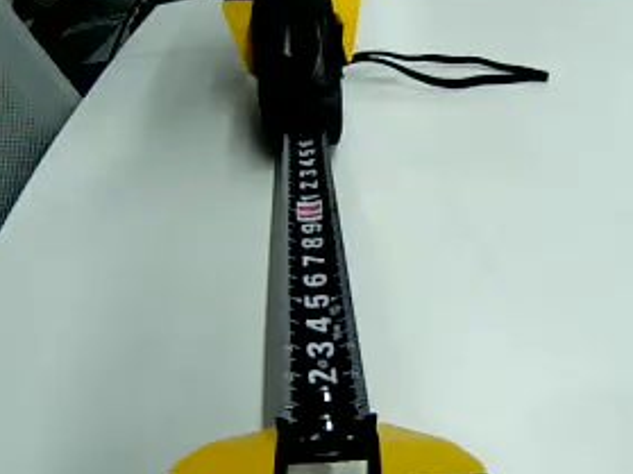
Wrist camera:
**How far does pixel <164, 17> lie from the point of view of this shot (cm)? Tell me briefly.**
The estimated depth of pixel <164, 17> from the camera is 49.5 centimetres.

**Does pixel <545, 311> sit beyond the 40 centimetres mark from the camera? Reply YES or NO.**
NO

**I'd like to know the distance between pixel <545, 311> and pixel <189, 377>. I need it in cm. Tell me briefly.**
The distance separating pixel <545, 311> and pixel <189, 377> is roughly 14.2 centimetres.

